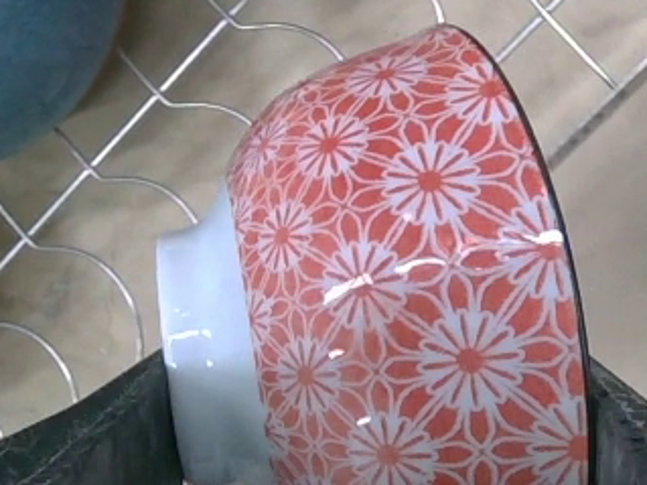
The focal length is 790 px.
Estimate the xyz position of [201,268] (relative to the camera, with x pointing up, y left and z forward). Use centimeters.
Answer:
(-0.4, 1.8, 12.5)

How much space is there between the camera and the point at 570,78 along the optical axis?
28.6cm

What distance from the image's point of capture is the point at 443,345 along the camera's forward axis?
0.342ft

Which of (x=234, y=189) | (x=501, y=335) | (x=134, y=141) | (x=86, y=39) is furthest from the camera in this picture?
(x=134, y=141)

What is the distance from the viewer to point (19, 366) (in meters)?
0.37

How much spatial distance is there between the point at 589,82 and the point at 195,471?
8.58 inches

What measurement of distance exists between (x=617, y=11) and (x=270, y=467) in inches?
9.17

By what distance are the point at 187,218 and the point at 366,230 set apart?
0.24 meters

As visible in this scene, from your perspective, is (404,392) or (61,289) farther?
(61,289)

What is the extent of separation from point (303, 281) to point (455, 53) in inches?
1.73

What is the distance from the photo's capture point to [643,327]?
27.7cm

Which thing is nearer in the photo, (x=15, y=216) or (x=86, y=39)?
(x=86, y=39)

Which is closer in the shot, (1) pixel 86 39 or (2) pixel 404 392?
(2) pixel 404 392

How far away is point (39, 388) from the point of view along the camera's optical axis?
366mm

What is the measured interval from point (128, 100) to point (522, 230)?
27.6 centimetres

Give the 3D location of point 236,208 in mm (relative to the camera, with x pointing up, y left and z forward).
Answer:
(5, 13, 126)

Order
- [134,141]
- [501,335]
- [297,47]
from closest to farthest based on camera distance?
[501,335], [297,47], [134,141]

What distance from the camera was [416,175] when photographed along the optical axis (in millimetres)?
110

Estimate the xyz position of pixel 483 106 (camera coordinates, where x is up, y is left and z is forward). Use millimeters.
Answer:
(20, -23, 113)

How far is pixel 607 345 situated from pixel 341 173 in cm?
20.1

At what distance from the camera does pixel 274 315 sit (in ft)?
0.37

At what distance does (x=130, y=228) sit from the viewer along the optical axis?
350 mm

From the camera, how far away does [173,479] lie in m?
0.13
